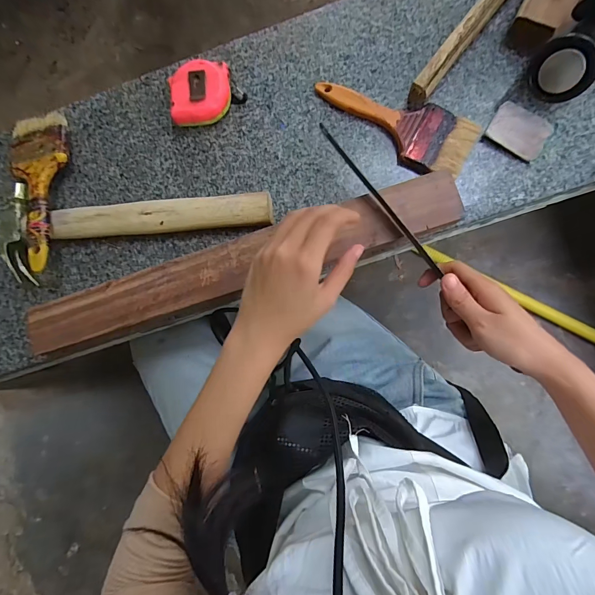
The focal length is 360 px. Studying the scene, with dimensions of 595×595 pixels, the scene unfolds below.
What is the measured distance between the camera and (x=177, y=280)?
1.265 ft

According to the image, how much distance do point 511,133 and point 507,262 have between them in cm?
66.2

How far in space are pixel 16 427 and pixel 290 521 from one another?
1.144 m

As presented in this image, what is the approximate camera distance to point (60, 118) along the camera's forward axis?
0.444 meters

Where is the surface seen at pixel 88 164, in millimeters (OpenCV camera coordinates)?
(-258, -164, 441)

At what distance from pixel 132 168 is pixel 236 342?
0.931ft

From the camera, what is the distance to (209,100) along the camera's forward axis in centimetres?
40.2

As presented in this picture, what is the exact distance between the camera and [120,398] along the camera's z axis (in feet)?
3.526

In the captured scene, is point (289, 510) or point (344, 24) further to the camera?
point (344, 24)

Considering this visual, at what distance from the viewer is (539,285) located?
0.936 m

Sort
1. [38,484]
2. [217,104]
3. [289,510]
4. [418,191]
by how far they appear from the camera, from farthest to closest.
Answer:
[38,484] → [217,104] → [418,191] → [289,510]

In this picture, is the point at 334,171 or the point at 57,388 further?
the point at 57,388

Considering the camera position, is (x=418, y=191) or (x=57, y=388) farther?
(x=57, y=388)

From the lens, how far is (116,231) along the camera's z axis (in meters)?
0.405

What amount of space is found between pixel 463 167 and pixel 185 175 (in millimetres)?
318

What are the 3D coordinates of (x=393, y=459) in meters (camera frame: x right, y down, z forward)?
(0.085, 0.143, 0.314)

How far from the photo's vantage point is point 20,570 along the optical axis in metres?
1.025

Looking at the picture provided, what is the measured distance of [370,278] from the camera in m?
0.994

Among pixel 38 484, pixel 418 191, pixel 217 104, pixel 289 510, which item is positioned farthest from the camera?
pixel 38 484

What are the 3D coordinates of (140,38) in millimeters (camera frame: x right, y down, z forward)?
(-687, -1133, 1560)

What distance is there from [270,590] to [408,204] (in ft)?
1.099

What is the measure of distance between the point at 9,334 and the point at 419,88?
554 millimetres

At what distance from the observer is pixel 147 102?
0.438 m
